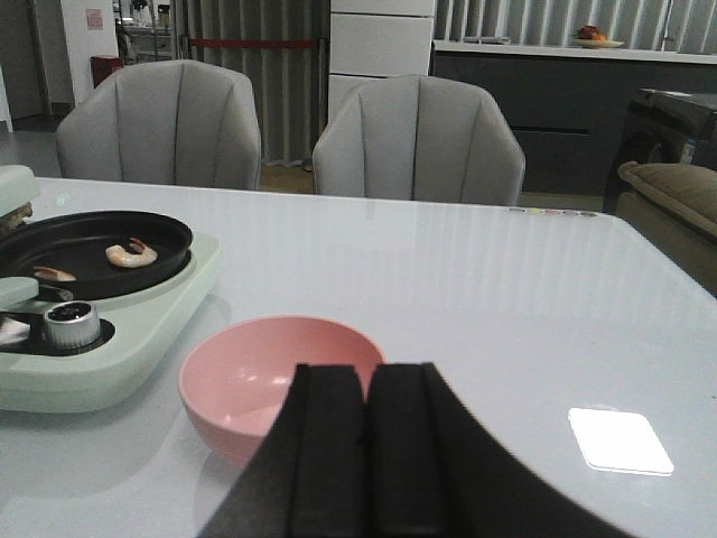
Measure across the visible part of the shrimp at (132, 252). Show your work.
Real size ≈ 3.8 cm
Edges: (109, 261), (150, 247)
Size in pixels = √((150 − 109)² + (261 − 247)²) = 43 px
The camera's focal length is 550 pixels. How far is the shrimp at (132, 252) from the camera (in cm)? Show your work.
Distance = focal length × real size ÷ size in pixels = 550 × 3.8 ÷ 43 = 48.6 cm
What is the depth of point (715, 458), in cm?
38.4
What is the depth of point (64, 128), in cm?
127.0
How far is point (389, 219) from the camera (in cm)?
81.8
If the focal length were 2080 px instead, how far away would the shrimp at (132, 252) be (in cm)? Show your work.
Distance = focal length × real size ÷ size in pixels = 2080 × 3.8 ÷ 43 = 183.8 cm
